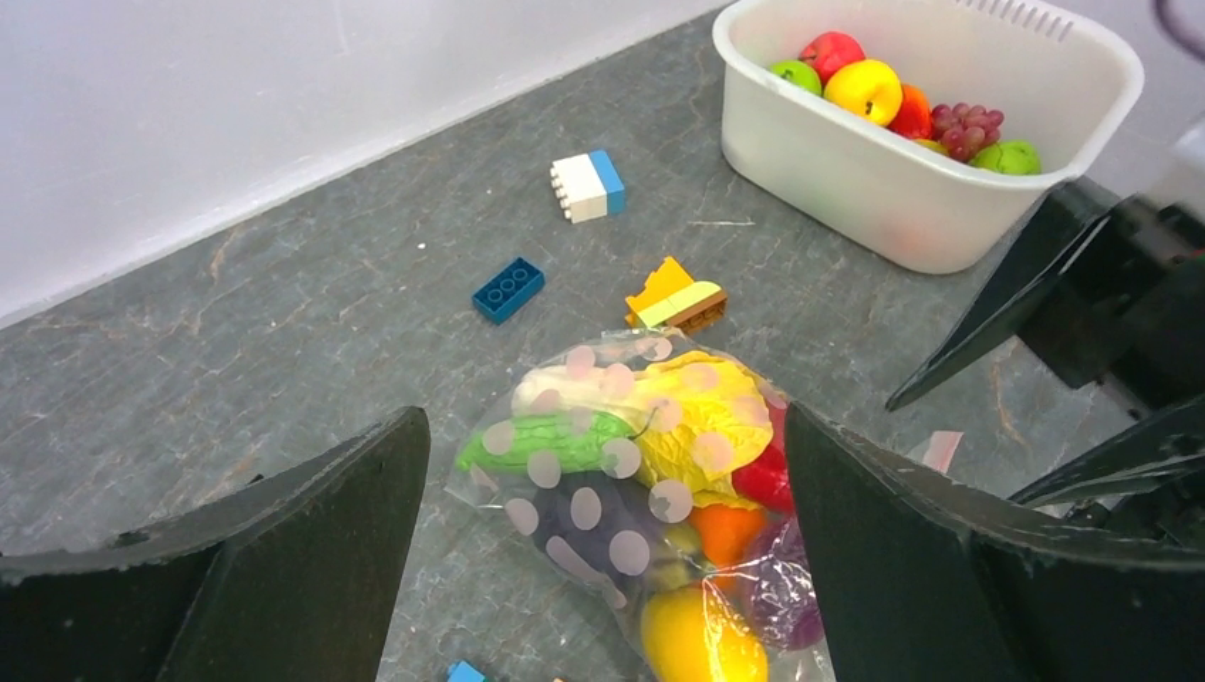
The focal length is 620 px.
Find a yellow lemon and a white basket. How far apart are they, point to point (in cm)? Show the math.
Yellow lemon: pixel (701, 642), depth ≈ 35.9 cm
White basket: pixel (1018, 57), depth ≈ 62.0 cm
Offset in the image plane ≈ 59.1 cm
Depth offset = 62.0 − 35.9 = 26.1 cm
Distance = √(offset in the image plane² + depth offset²) = √(59.1² + 26.1²) = 64.6 cm
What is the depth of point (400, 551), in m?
0.129
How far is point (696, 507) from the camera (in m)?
0.378
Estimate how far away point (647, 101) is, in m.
0.749
